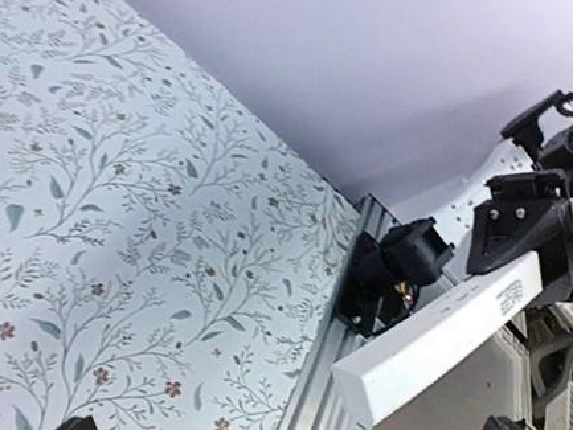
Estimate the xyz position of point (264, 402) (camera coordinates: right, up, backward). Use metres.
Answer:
(-0.025, -0.205, -0.464)

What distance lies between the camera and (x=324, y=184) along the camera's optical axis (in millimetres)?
776

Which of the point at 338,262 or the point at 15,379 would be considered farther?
the point at 338,262

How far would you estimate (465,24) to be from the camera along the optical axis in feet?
2.045

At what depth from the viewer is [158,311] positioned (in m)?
0.449

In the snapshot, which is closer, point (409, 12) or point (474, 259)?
point (474, 259)

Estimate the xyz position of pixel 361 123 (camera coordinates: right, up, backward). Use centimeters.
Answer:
(13.1, 15.9, -76.9)

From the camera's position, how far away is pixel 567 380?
4.874 ft

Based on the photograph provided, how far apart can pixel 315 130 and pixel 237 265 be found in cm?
34.7

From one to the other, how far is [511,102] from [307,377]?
53.0 centimetres

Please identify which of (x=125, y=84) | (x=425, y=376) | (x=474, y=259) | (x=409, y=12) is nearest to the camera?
(x=425, y=376)

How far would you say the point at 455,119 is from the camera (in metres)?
0.711

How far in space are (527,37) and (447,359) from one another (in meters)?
0.600

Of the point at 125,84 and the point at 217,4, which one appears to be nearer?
the point at 125,84

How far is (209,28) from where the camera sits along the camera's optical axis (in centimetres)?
76.3

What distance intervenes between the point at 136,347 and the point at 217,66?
1.822 ft

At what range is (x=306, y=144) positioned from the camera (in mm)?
824

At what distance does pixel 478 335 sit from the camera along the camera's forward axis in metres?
0.222

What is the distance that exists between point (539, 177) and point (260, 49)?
23.08 inches

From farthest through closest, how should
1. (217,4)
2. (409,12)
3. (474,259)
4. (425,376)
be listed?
(217,4), (409,12), (474,259), (425,376)

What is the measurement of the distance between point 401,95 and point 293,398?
0.505 metres

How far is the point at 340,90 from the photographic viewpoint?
749 mm

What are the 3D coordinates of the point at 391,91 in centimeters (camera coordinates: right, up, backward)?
(17.5, 20.6, -72.3)
